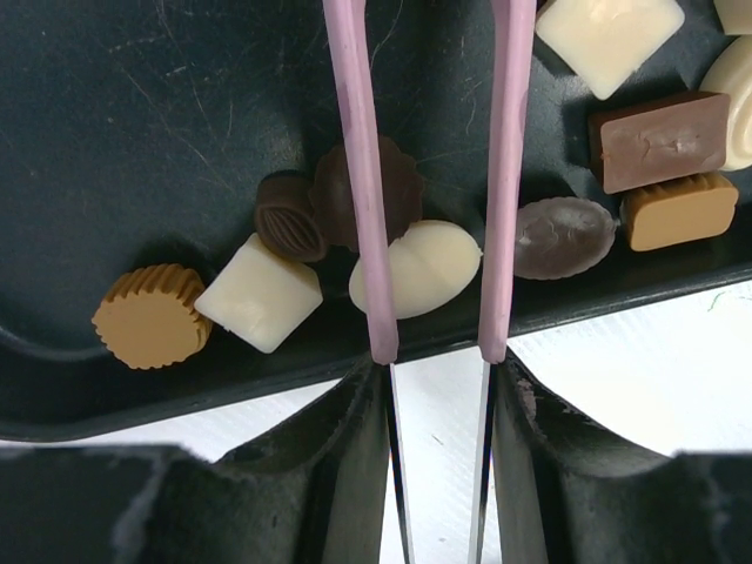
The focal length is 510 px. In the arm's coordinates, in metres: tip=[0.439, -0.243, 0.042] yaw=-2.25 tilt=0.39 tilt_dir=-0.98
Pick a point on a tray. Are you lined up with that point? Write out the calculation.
Tray: pixel (129, 106)
Spot straight below the gripper: (439, 337)
Gap right in the image ≈ -0.077 m
Gap up in the image ≈ 0.067 m
Image right, in the arm's axes = (cos(yaw), sin(yaw)) = (cos(-2.25), sin(-2.25)) = (-0.628, -0.778)
Image up, in the arm's axes = (-sin(yaw), cos(yaw)) = (0.778, -0.628)
Move = gap right * image right + gap up * image up = -0.077 * (-0.628, -0.778) + 0.067 * (0.778, -0.628) = (0.100, 0.018) m
Goal = tip + move = (0.439, -0.243) + (0.100, 0.018) = (0.539, -0.225) m
Distance to move = sqrt(0.100^2 + 0.018^2) = 0.102 m
Lined up (within 0.02 m)? 0.102 >= 0.02, so no
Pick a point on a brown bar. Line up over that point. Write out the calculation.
Brown bar: pixel (656, 140)
Spot straight below the gripper: (439, 337)
Gap right in the image ≈ 0.061 m
Gap up in the image ≈ 0.056 m
Image right, in the arm's axes = (cos(yaw), sin(yaw)) = (cos(-2.25), sin(-2.25)) = (-0.628, -0.778)
Image up, in the arm's axes = (-sin(yaw), cos(yaw)) = (0.778, -0.628)
Move = gap right * image right + gap up * image up = 0.061 * (-0.628, -0.778) + 0.056 * (0.778, -0.628) = (0.005, -0.083) m
Goal = tip + move = (0.439, -0.243) + (0.005, -0.083) = (0.444, -0.326) m
Distance to move = sqrt(0.005^2 + (-0.083)^2) = 0.083 m
Lined up before the move (within 0.02 m)? 0.083 >= 0.02, so no
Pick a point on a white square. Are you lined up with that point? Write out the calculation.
White square: pixel (261, 296)
Spot straight below the gripper: (439, 337)
Gap right in the image ≈ -0.050 m
Gap up in the image ≈ 0.016 m
Image right, in the arm's axes = (cos(yaw), sin(yaw)) = (cos(-2.25), sin(-2.25)) = (-0.628, -0.778)
Image up, in the arm's axes = (-sin(yaw), cos(yaw)) = (0.778, -0.628)
Move = gap right * image right + gap up * image up = -0.050 * (-0.628, -0.778) + 0.016 * (0.778, -0.628) = (0.044, 0.029) m
Goal = tip + move = (0.439, -0.243) + (0.044, 0.029) = (0.483, -0.214) m
Distance to move = sqrt(0.044^2 + 0.029^2) = 0.053 m
Lined up (within 0.02 m)? 0.053 >= 0.02, so no
